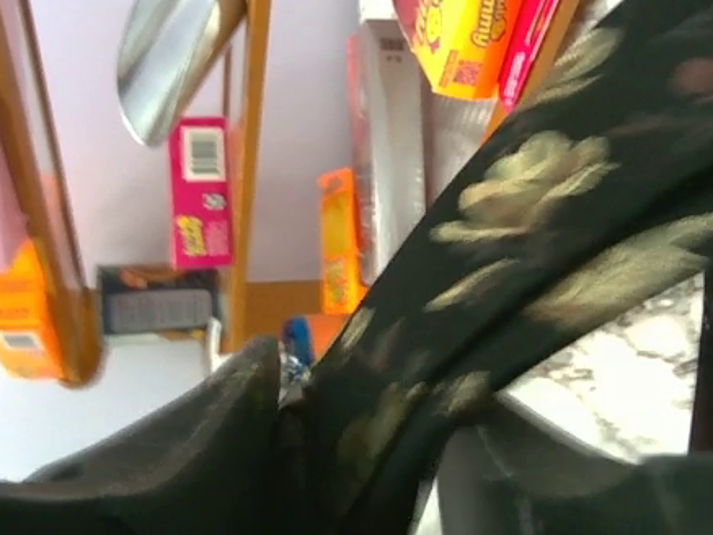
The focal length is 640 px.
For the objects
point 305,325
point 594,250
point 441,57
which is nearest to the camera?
point 594,250

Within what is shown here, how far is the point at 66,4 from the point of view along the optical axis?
0.65 metres

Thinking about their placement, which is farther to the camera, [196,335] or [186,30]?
[196,335]

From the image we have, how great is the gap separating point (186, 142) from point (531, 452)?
0.40 m

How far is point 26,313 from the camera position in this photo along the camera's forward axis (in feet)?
1.56

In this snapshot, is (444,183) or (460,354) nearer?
(460,354)

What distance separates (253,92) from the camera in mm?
348

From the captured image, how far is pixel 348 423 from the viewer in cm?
11.1

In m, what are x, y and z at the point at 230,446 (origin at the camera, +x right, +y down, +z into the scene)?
(-0.019, 0.027, 0.098)

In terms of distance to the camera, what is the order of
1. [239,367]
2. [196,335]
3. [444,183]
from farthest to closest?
[196,335], [444,183], [239,367]

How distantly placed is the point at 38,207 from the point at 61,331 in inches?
5.32

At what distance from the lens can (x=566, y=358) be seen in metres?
0.34

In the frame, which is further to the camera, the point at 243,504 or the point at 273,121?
the point at 273,121

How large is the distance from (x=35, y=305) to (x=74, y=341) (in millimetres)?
87

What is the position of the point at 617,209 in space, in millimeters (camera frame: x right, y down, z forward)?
(36, -8, 88)

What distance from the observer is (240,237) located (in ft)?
1.41

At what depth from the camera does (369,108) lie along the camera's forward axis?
1.506 feet

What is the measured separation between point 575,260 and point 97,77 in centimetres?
67.9

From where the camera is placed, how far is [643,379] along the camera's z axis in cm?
28.1

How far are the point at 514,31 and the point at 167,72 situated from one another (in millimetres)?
181

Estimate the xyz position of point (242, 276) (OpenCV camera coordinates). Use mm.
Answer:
(-81, 6, 457)

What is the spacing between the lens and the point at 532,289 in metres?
0.09

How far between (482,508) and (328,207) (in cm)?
51.4
